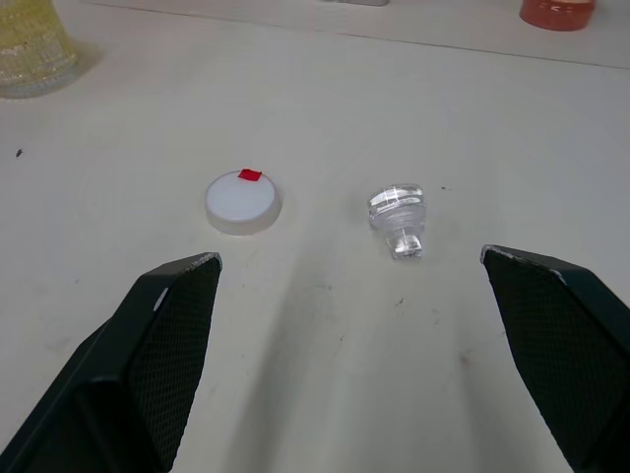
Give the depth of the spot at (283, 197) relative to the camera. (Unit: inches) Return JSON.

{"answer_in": 8.4}

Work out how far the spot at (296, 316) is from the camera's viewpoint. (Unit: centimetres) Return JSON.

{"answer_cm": 16.6}

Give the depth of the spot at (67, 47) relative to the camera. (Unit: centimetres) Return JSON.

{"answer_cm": 28.7}

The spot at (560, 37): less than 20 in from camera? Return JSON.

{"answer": true}

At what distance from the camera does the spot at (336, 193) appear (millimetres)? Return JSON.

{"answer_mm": 216}

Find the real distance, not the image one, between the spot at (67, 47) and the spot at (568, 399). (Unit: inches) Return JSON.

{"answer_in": 14.1}

